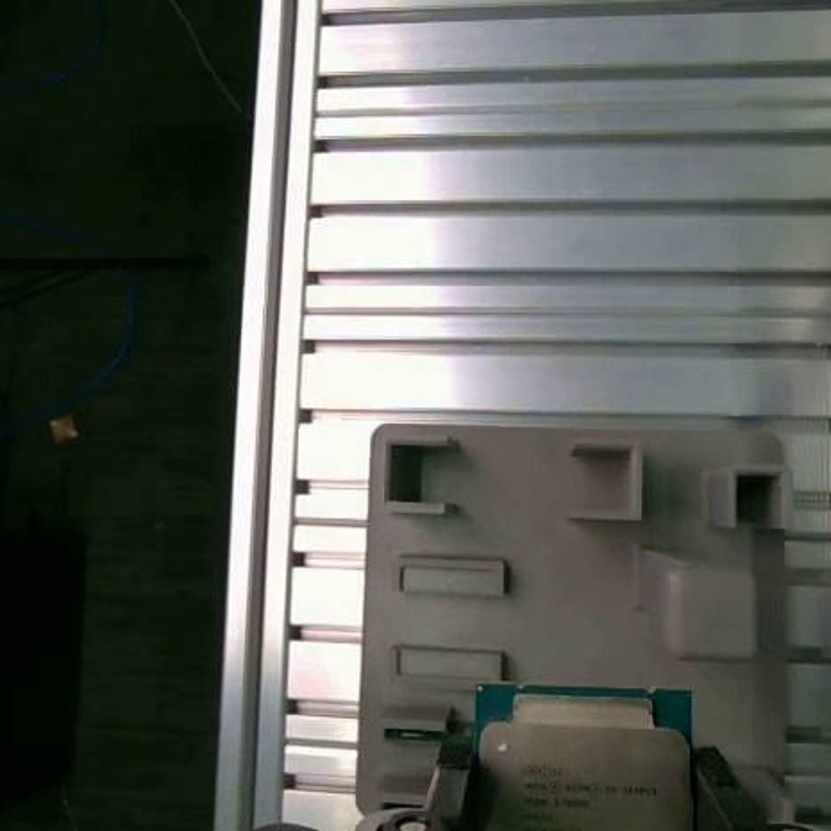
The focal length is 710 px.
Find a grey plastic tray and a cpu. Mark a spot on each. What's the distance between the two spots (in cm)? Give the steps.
Grey plastic tray: pixel (578, 592), depth ≈ 37.1 cm
Cpu: pixel (581, 787), depth ≈ 14.6 cm
Offset in the image plane ≈ 3.5 cm
Depth offset = 37.1 - 14.6 = 22.5 cm
Distance = sqrt(offset in the image plane^2 + depth offset^2) = sqrt(3.5^2 + 22.5^2) = 22.8 cm
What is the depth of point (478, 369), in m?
0.400
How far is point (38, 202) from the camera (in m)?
1.363
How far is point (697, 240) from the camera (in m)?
0.392
